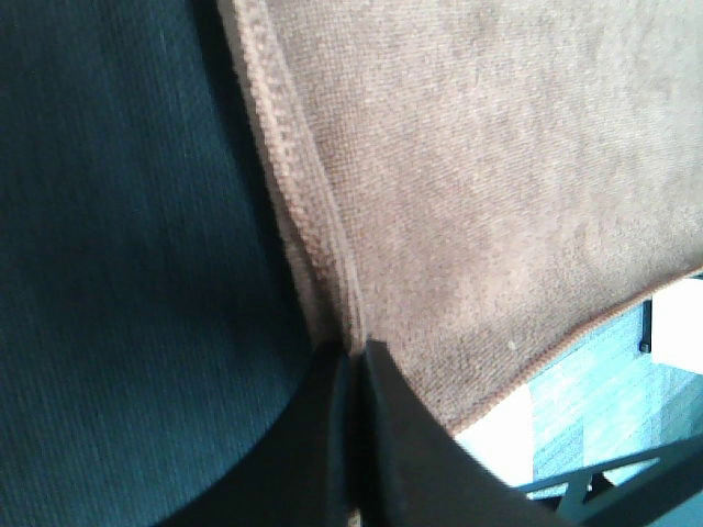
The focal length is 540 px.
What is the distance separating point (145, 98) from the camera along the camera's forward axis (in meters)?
0.12

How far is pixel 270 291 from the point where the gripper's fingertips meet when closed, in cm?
3.5

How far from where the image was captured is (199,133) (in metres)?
0.13

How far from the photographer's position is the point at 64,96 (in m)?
0.11

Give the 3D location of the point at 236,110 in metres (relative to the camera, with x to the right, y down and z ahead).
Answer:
(-0.027, -0.031, 0.130)

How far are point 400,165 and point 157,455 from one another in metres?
0.10

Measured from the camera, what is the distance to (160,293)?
0.13m

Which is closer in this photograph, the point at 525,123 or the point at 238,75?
the point at 238,75

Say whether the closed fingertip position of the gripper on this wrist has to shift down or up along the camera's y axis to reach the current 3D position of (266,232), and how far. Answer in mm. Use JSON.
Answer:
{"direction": "up", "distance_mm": 34}

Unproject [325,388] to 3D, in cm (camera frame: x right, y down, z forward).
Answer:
(-0.4, 2.6, 9.4)

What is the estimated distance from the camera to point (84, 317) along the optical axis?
4.60 inches

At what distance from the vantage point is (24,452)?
114mm

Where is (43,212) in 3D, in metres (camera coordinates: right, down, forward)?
(-0.062, -0.005, 0.111)

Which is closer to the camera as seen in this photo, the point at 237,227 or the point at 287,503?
the point at 287,503

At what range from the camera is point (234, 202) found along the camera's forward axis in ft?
0.44

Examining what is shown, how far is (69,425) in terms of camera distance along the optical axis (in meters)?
0.12

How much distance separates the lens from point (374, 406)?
8.9 centimetres

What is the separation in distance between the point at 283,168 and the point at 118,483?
82 mm

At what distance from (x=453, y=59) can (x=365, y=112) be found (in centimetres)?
3.9

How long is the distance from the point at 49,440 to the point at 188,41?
92mm

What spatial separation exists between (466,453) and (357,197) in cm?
7.9

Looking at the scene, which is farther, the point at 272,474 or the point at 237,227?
the point at 237,227

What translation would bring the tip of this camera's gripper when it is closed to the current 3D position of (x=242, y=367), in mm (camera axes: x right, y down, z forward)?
(-28, 1, 20)

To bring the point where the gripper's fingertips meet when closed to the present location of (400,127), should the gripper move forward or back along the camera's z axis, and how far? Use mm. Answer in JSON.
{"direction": "forward", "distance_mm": 32}

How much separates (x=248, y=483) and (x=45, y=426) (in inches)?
2.88

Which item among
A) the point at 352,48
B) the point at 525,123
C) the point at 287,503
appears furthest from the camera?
the point at 525,123

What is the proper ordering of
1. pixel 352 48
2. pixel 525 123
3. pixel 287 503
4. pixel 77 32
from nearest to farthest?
pixel 287 503 → pixel 77 32 → pixel 352 48 → pixel 525 123
